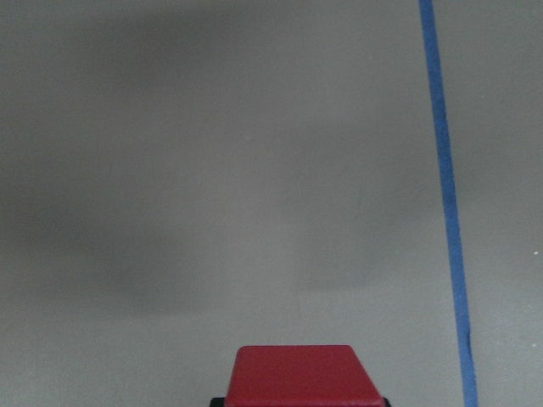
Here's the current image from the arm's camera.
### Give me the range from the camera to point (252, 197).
27.4 centimeters

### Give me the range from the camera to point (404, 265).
28.0 centimeters

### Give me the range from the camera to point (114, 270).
26.7 centimeters

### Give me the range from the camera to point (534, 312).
28.6 centimeters

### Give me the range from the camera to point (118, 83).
26.8 centimeters

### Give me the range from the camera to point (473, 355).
28.3 centimeters

